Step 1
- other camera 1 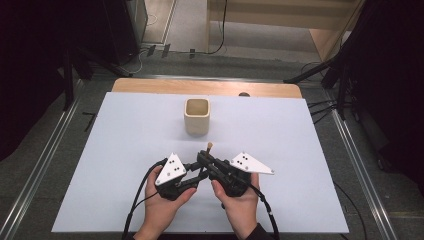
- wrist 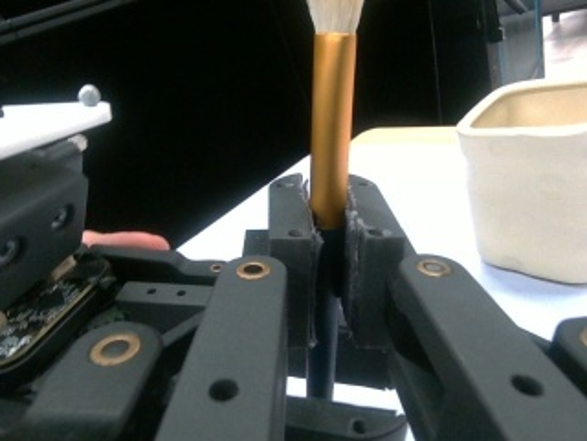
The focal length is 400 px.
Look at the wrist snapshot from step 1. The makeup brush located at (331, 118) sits 0.093 m from the camera.
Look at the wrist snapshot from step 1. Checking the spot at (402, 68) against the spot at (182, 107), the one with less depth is the spot at (182, 107).
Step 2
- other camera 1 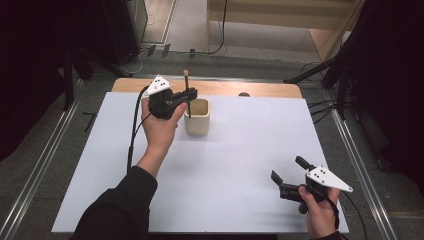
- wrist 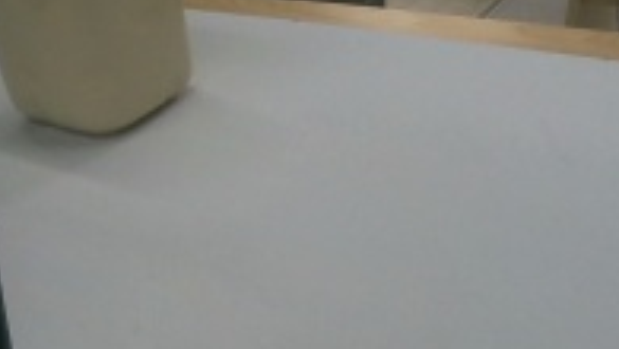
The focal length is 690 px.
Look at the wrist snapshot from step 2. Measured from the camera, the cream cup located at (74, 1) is 0.315 m away.
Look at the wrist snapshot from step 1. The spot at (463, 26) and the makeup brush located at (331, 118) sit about 1.446 m from each other.
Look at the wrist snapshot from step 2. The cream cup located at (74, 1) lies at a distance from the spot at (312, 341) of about 0.192 m.
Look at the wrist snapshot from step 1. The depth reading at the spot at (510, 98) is 0.273 m.
